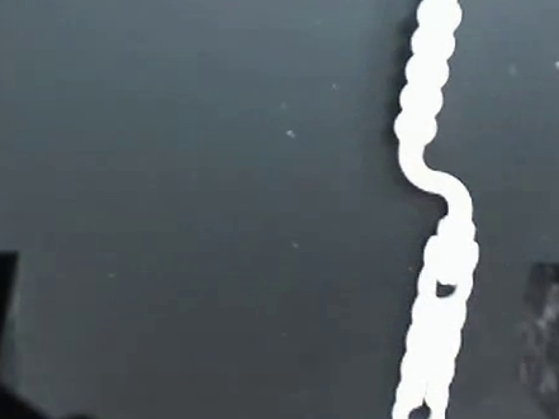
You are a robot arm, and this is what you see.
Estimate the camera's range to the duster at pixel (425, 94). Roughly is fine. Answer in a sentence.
It's 437 mm away.

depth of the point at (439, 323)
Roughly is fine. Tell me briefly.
Estimated at 460 mm.

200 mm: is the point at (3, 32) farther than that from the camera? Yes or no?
Yes.

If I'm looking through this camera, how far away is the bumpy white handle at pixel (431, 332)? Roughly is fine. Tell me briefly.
About 461 mm.

